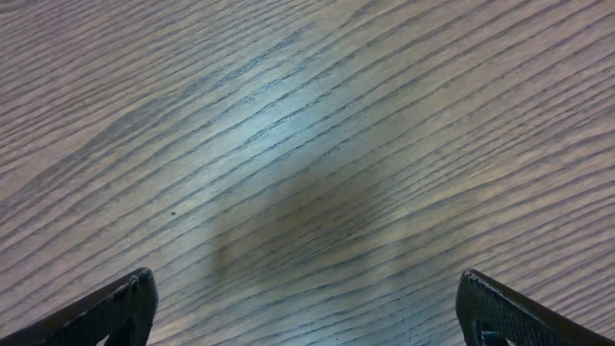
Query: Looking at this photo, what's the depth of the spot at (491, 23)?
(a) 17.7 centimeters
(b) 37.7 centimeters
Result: (a) 17.7 centimeters
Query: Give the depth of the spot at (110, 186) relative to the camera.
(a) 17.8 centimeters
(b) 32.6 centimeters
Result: (a) 17.8 centimeters
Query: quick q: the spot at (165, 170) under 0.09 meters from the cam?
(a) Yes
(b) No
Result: (b) No
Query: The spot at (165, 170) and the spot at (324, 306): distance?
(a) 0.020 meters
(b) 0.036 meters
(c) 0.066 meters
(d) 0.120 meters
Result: (d) 0.120 meters
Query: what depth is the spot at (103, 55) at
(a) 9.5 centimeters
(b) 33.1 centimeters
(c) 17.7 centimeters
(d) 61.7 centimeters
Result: (c) 17.7 centimeters
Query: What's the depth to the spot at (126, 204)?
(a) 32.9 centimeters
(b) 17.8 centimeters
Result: (b) 17.8 centimeters
